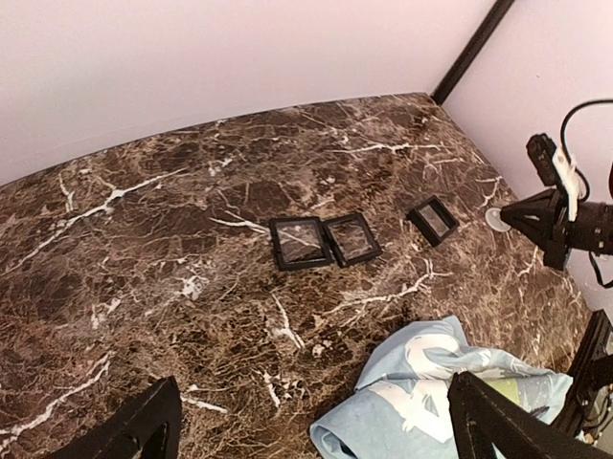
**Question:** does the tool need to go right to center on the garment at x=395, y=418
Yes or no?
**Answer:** yes

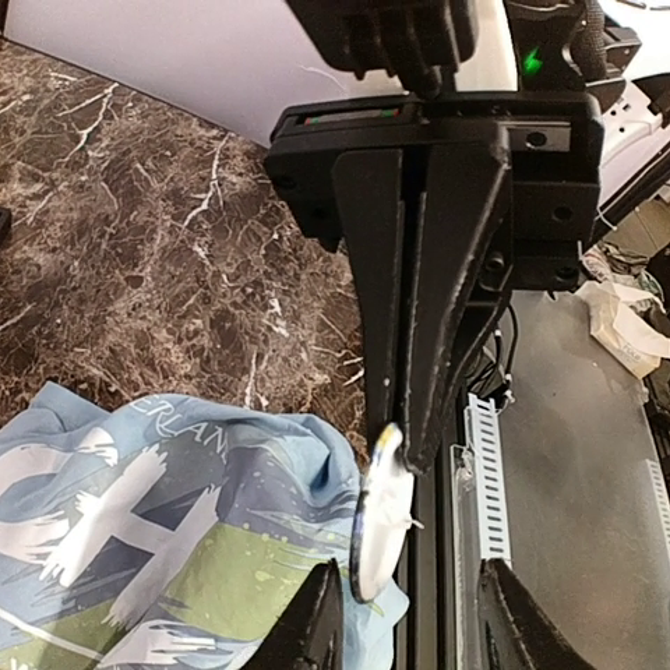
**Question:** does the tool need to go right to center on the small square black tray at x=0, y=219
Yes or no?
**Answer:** no

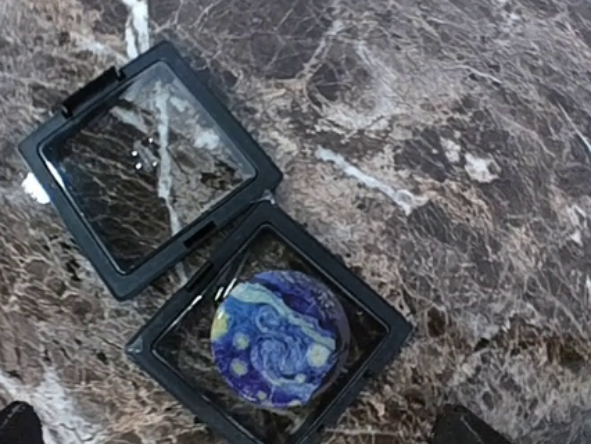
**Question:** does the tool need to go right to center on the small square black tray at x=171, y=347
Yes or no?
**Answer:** no

